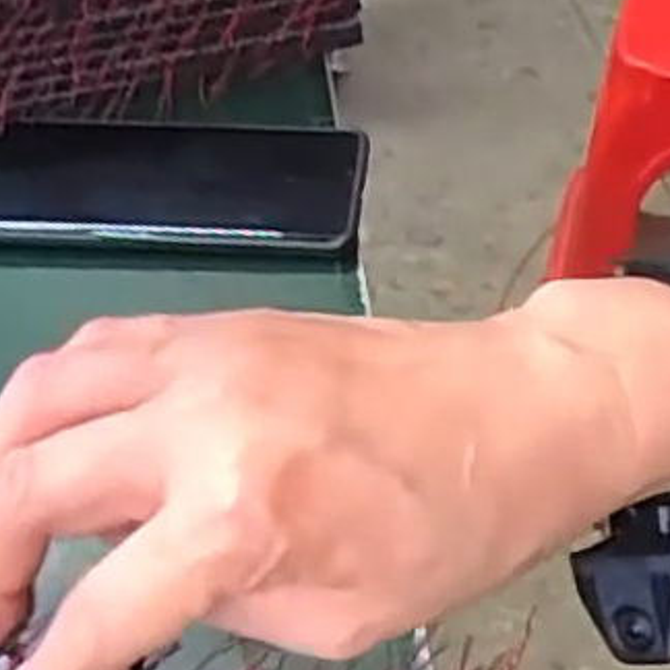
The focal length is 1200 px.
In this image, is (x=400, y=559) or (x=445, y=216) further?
(x=445, y=216)

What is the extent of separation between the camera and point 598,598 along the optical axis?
0.982 ft

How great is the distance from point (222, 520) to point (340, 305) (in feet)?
0.775

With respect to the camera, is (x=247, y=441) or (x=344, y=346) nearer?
(x=247, y=441)

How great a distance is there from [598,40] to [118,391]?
1671 millimetres

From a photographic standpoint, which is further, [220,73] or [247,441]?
[220,73]

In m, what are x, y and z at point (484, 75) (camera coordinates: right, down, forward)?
(0.218, -0.377, 1.725)

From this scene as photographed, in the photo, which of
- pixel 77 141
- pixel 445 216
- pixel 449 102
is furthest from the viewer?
pixel 449 102

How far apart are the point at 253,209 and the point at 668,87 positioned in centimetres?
70.1

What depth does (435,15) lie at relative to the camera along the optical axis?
5.929ft

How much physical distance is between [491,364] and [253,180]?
247 millimetres

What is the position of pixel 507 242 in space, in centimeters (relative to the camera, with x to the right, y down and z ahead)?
(20.8, -11.1, 144.1)

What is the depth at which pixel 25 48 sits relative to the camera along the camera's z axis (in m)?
0.534

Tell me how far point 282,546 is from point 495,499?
0.047 m

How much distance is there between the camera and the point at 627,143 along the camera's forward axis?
3.721ft

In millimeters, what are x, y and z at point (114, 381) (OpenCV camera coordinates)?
(-47, 10, 257)

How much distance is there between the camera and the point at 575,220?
3.972 ft

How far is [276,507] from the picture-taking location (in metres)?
0.235

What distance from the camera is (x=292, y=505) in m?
0.236

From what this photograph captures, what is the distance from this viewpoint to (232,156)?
50.7 centimetres

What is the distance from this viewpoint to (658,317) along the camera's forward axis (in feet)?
0.921

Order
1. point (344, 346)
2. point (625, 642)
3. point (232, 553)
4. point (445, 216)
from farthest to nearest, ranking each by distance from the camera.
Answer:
point (445, 216) → point (625, 642) → point (344, 346) → point (232, 553)

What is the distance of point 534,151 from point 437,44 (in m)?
0.241
